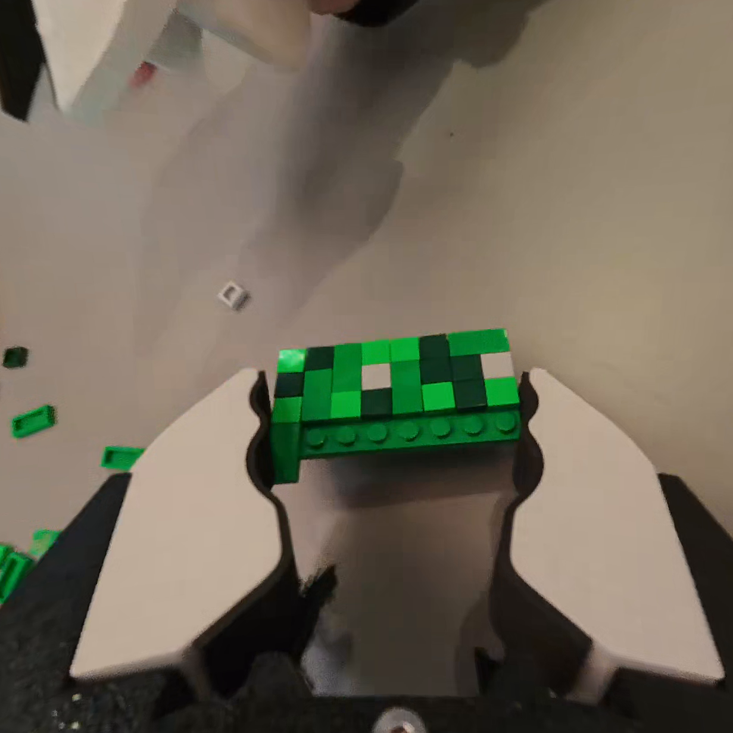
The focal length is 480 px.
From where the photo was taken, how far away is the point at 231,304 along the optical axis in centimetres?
18.1

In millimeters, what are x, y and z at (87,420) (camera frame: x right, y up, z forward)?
(-103, -21, 184)

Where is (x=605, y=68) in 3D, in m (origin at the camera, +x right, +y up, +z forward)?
(0.086, 0.105, 0.175)

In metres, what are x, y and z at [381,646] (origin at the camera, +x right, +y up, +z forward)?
(0.005, -0.079, 0.129)

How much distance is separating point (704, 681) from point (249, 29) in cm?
15.3

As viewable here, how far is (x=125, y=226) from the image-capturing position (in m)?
0.214

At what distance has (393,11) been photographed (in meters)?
0.210

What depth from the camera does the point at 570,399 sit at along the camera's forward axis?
0.108 meters

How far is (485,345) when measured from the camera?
129 mm

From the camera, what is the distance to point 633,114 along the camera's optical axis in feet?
0.544

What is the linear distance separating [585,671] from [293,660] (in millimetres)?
100

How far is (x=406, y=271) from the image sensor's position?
16.9cm

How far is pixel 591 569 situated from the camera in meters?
0.067

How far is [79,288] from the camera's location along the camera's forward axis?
0.685 ft

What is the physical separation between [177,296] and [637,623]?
0.182 m
